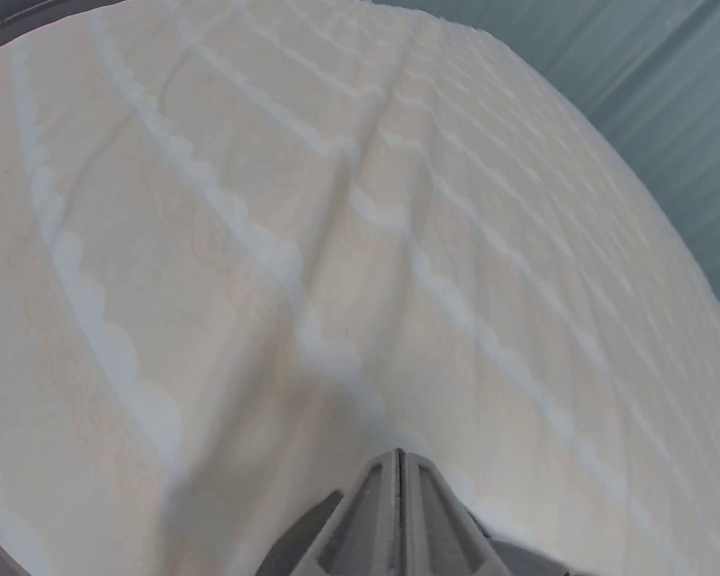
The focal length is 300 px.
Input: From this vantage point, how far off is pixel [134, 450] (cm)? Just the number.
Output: 8
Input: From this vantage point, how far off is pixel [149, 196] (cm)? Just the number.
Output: 13
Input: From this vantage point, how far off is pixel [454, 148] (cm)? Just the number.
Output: 25
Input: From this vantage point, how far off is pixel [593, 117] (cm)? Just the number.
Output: 91
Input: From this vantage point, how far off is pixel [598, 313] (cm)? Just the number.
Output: 22
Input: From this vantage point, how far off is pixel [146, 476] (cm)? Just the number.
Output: 8
